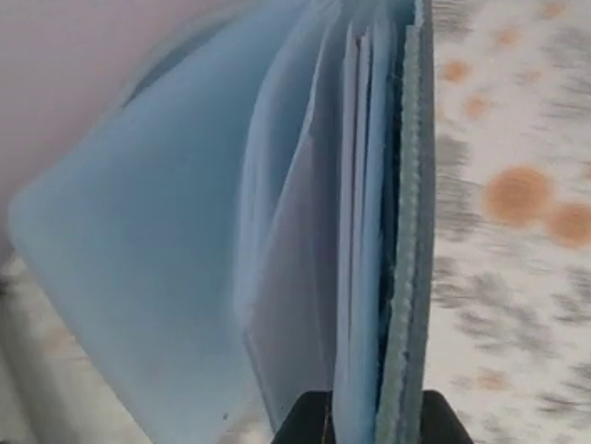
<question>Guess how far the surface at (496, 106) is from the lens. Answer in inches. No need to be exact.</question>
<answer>The depth is 18 in.</answer>
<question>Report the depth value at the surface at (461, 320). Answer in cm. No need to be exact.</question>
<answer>41 cm or so.</answer>
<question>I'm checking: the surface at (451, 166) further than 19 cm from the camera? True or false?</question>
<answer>true</answer>
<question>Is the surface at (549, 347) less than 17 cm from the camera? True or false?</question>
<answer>false</answer>
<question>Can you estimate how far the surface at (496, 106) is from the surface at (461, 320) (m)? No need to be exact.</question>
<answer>~0.15 m</answer>
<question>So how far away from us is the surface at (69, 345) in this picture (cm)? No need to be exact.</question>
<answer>Its depth is about 58 cm.</answer>
